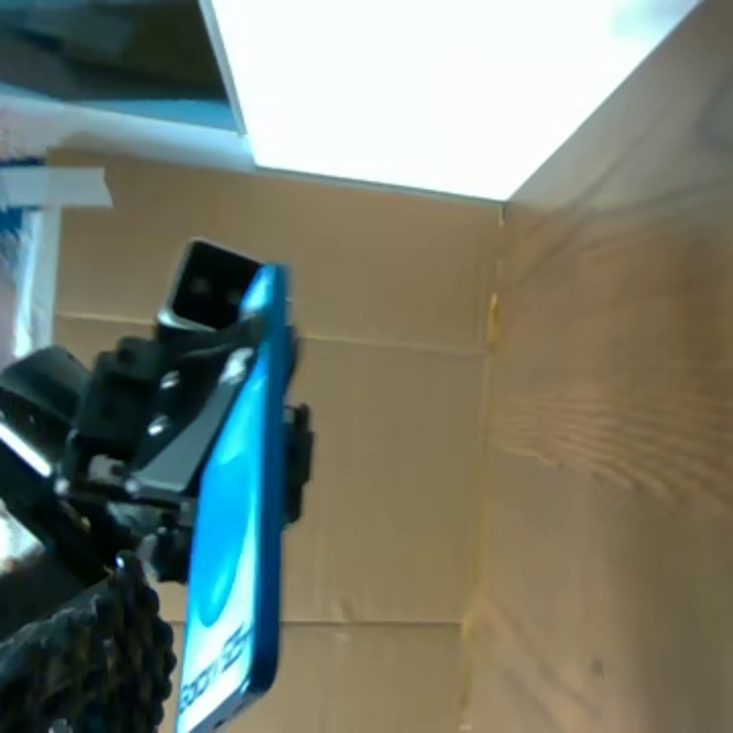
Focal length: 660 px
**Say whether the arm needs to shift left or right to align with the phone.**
left

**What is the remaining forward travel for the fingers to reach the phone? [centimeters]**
approximately 7.8 cm

